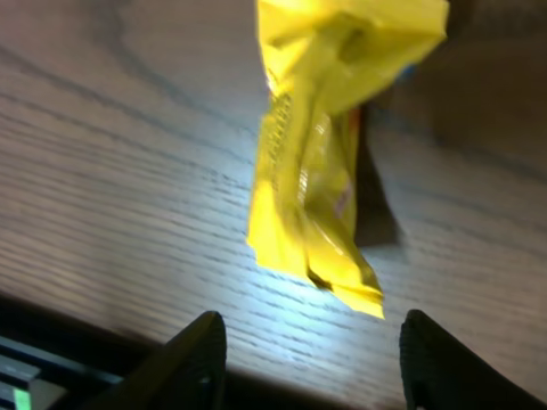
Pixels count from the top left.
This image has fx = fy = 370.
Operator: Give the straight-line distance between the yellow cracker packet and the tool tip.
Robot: I'd put it at 8.0cm.
